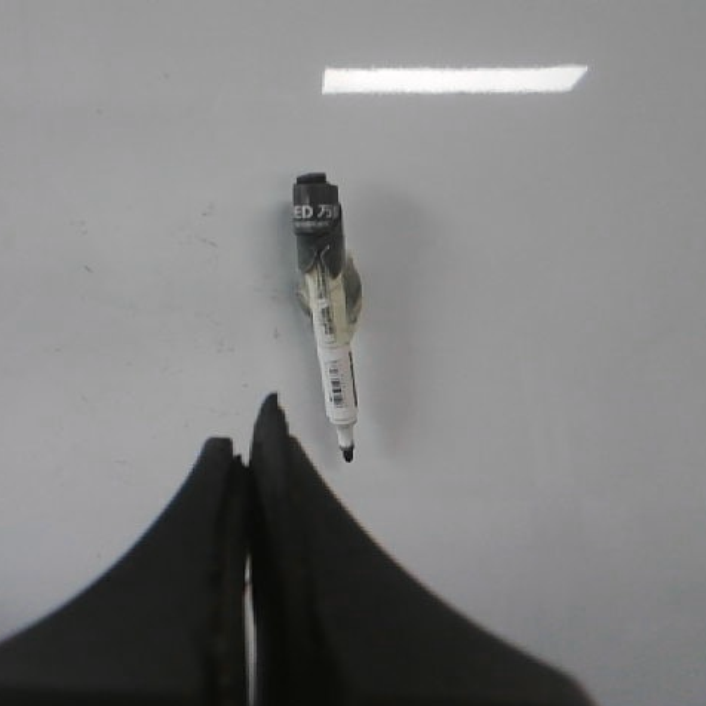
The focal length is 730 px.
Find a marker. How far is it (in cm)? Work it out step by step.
Position in the image: (331, 289)
Edges: (303, 176), (357, 410)
Span in pixels = sqrt((357 - 303)^2 + (410 - 176)^2) = 240 px
Physical span: about 11.0 cm
Depth = focal length * physical span / span in pixels = 730 * 11.0 / 240 = 33.5 cm
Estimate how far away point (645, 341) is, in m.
0.339
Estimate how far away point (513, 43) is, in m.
0.306
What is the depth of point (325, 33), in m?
0.307
